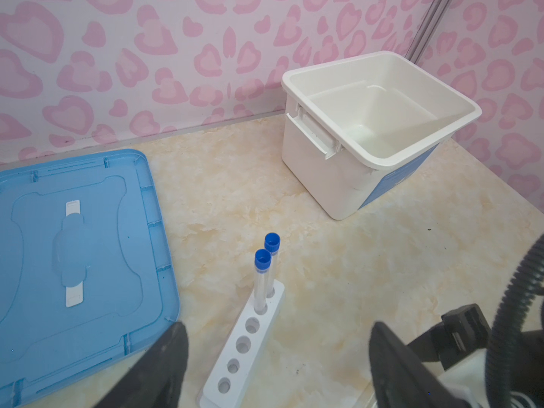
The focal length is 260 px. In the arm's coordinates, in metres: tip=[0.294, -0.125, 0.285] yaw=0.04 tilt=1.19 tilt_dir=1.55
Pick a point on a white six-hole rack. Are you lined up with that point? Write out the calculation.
White six-hole rack: pixel (244, 351)
Spot straight below the gripper: (239, 397)
Gap right in the picture ≈ 0.004 m
Gap up in the picture ≈ 0.041 m
Picture right, in the arm's axes = (cos(yaw), sin(yaw)) = (cos(0.04), sin(0.04)) = (0.999, 0.040)
Picture up, in the arm's axes = (-sin(yaw), cos(yaw)) = (-0.040, 0.999)
Move = gap right · picture right + gap up · picture up = 0.004 · (0.999, 0.040) + 0.041 · (-0.040, 0.999) = (0.002, 0.041) m
Target = tip + move = (0.294, -0.125) + (0.002, 0.041) = (0.296, -0.084) m
Distance to move = √(0.002² + 0.041²) = 0.041 m
Lined up (within 0.02 m)? 0.041 ≥ 0.02, so no
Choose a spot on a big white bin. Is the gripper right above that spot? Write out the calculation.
Big white bin: pixel (318, 121)
Spot straight below the gripper: (239, 397)
Gap right in the picture ≈ 0.086 m
Gap up in the picture ≈ 0.297 m
Picture right, in the arm's axes = (cos(yaw), sin(yaw)) = (cos(0.04), sin(0.04)) = (0.999, 0.040)
Picture up, in the arm's axes = (-sin(yaw), cos(yaw)) = (-0.040, 0.999)
Move = gap right · picture right + gap up · picture up = 0.086 · (0.999, 0.040) + 0.297 · (-0.040, 0.999) = (0.074, 0.300) m
Target = tip + move = (0.294, -0.125) + (0.074, 0.300) = (0.368, 0.175) m
Distance to move = √(0.074² + 0.300²) = 0.309 m
Lined up (within 0.02 m)? 0.309 ≥ 0.02, so no
